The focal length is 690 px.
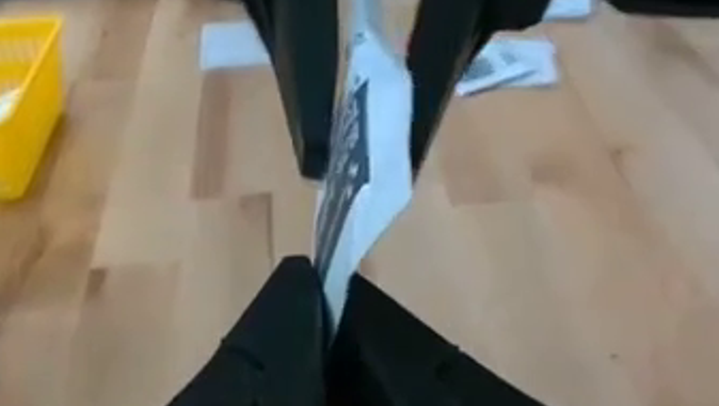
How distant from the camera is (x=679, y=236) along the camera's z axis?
33.1cm

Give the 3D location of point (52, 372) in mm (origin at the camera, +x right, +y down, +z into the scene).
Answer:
(-126, 70, 271)

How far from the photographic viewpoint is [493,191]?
35.4 cm

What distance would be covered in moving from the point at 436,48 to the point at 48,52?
0.310 metres

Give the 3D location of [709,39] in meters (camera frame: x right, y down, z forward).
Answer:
(0.217, -0.103, 0.461)

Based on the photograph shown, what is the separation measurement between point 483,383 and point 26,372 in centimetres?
25.5

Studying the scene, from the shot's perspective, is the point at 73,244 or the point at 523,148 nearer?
the point at 73,244

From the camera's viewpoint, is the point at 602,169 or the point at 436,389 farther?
the point at 602,169

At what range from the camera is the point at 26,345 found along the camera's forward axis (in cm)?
28.1

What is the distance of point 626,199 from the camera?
0.350 m

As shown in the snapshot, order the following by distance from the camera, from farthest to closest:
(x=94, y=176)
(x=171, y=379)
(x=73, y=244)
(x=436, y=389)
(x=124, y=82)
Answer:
1. (x=124, y=82)
2. (x=94, y=176)
3. (x=73, y=244)
4. (x=171, y=379)
5. (x=436, y=389)

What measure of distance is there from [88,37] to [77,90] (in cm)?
7.2

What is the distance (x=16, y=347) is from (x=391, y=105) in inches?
9.97

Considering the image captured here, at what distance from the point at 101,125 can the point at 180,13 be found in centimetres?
14.2

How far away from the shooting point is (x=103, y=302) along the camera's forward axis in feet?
0.980

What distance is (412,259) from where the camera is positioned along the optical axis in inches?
12.62

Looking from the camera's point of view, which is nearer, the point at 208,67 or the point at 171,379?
the point at 171,379

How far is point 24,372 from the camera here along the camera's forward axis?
271mm

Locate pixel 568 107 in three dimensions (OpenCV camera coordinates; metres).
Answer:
(0.116, -0.054, 0.407)

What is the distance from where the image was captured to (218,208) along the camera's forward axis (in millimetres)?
345

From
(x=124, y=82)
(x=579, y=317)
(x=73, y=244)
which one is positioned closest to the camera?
(x=579, y=317)

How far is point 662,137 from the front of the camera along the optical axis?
0.386 metres

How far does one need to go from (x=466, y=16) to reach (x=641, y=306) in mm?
213
